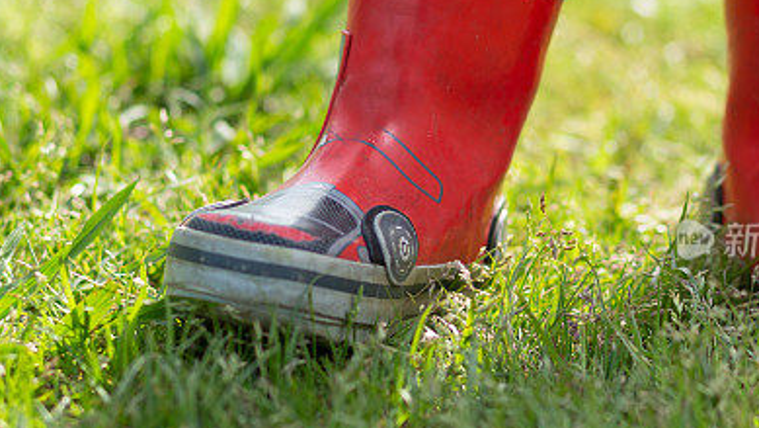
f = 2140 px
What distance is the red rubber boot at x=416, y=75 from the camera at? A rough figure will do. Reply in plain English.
From the viewpoint of this photo, the red rubber boot at x=416, y=75 is 85 centimeters away.

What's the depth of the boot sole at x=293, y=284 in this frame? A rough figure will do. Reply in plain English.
The boot sole at x=293, y=284 lies at roughly 81 centimeters from the camera.

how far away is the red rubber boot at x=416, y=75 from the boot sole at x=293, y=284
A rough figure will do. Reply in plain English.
The straight-line distance between the boot sole at x=293, y=284 and the red rubber boot at x=416, y=75 is 10 centimeters.

